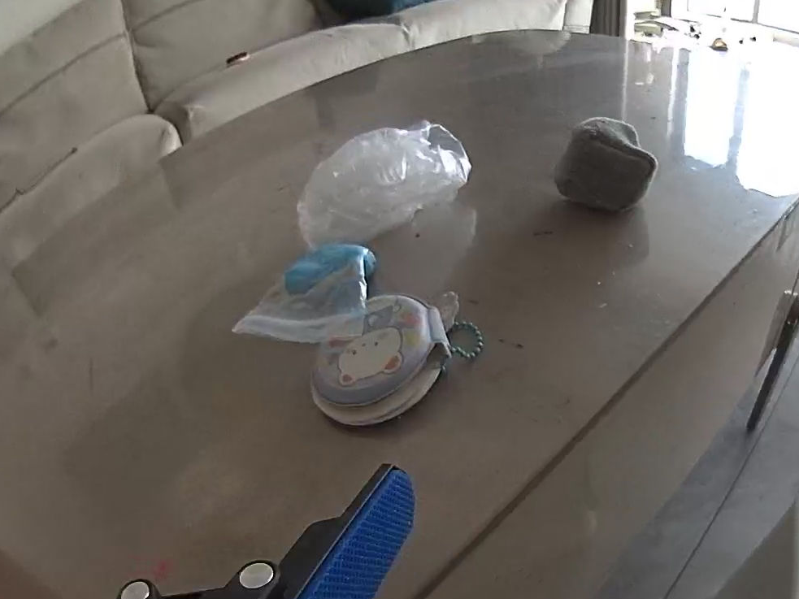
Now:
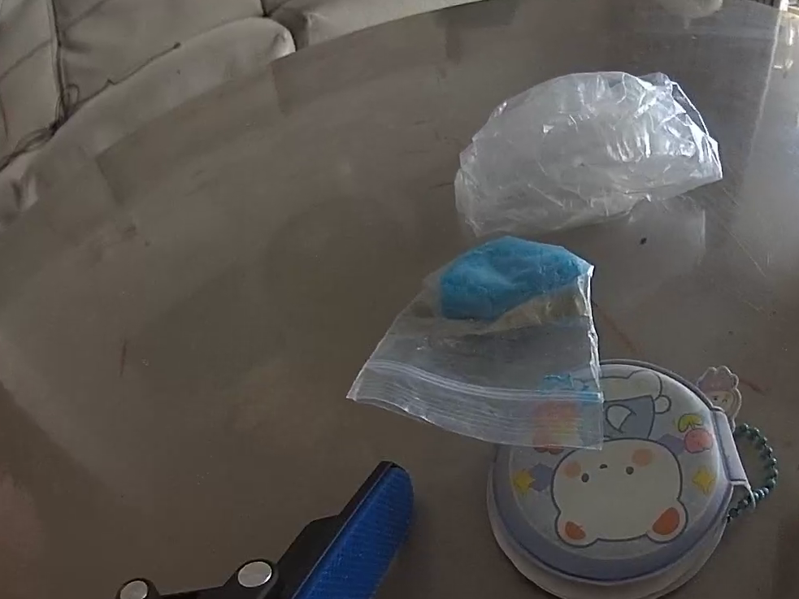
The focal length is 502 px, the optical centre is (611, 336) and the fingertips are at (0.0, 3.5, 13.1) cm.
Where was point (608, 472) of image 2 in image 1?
[365, 347]
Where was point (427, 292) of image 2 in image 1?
[278, 283]
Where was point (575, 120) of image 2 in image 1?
[353, 164]
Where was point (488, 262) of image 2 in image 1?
[310, 258]
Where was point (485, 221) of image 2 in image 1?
[318, 242]
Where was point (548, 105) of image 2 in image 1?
[341, 158]
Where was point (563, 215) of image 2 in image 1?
[365, 229]
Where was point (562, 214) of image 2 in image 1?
[365, 228]
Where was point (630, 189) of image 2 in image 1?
[405, 203]
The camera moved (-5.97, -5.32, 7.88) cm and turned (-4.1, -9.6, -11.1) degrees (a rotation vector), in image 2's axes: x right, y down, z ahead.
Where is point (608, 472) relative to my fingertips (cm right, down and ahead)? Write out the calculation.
Same point in image 1: (365, 347)
Lens distortion: large, but it has little effect on this depth
Corrected for the turn = (365, 347) rotated by (4.1, 9.6, 11.1) degrees = (467, 275)
Parallax in y = 275 - 472 = -197 px
Pixels from centre = 275 - 336 = -61 px
Depth = (focal length * move down - pixels from centre * move ahead) / parallax = (502 * (-5.32) - (-61) * 7.88) / (-197) = (-2670.64 - (-480.68)) / (-197) = -2189.96 / (-197) = 11.1 cm
Right of the camera = (x - centre x) * depth / focal length = (608 - 611) * 11.1 / 502 = -0.1 cm
Down from the camera = (y - centre y) * depth / focal length = (472 - 336) * 11.1 / 502 = 3.0 cm
Offset = (right, down, depth) - fingertips = (-0.1, 3.0, 11.1) - (0.0, 3.5, 13.1) = (-0.1, -0.5, -2.0) cm
Would closing now pinch that exact spot? yes
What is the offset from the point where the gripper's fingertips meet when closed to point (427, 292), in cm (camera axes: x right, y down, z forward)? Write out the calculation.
Same point in image 1: (278, 283)
Lens distortion: too large to triangulate
Depth ~ 13.9 cm
Right of the camera ~ -5.4 cm
Down from the camera ~ -1.3 cm
Offset = (right, down, depth) - fingertips = (-5.4, -1.3, 13.9) - (0.0, 3.5, 13.1) = (-5.4, -4.8, 0.8) cm
Would closing now pinch that exact spot? no
